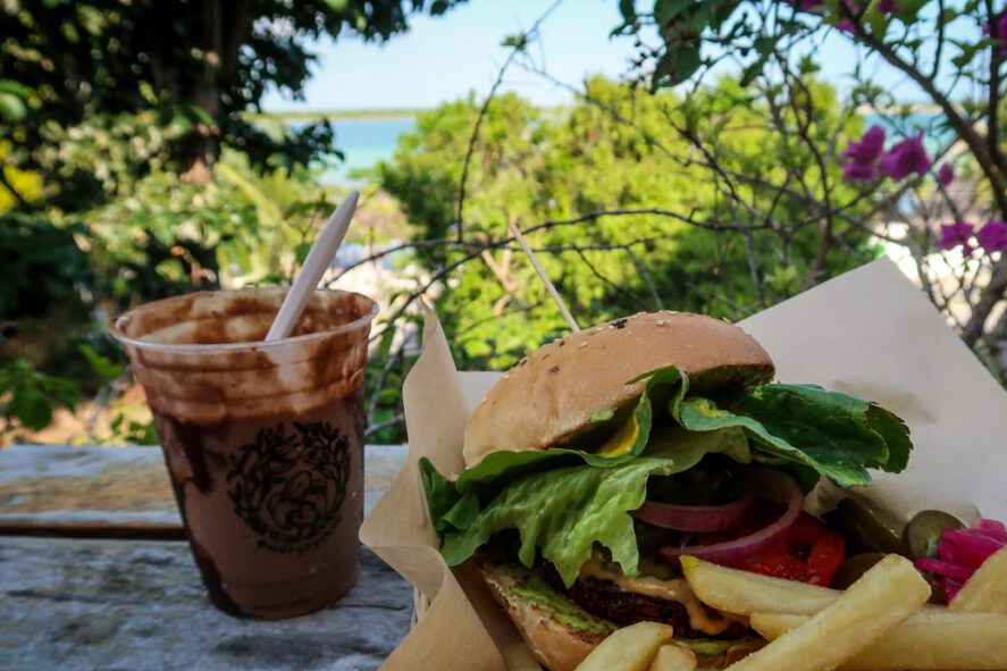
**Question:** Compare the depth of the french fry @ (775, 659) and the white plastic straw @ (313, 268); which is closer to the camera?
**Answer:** the french fry

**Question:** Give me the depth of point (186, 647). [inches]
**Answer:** 12.9 in

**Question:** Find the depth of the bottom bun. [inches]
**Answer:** 12.1 in

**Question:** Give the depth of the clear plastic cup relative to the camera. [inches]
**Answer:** 12.6 in

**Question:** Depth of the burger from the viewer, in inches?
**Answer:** 12.4 in

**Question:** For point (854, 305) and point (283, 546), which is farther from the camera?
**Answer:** point (854, 305)

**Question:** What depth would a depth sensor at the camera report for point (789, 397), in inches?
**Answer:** 14.0 in

